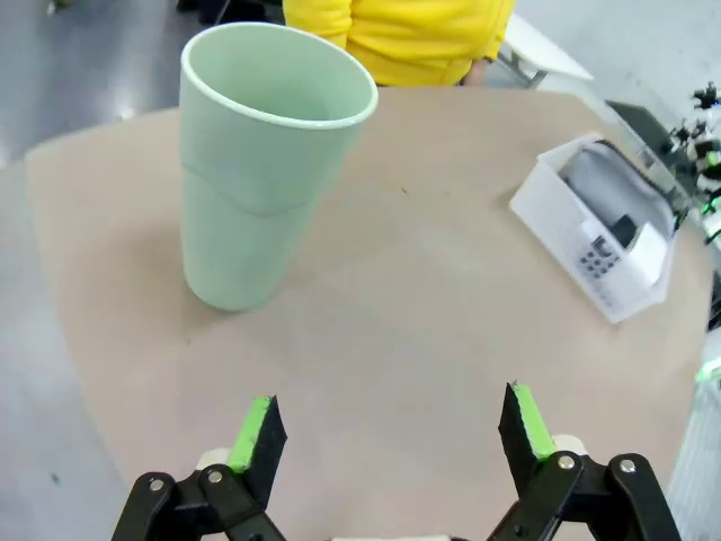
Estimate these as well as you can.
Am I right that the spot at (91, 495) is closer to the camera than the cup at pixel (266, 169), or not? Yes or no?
No

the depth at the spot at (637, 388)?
Approximately 38.0 cm

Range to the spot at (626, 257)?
Approximately 37.1 cm

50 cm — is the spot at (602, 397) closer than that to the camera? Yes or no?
Yes

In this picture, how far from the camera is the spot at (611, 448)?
Approximately 31.8 cm

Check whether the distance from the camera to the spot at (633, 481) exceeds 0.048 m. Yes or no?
Yes

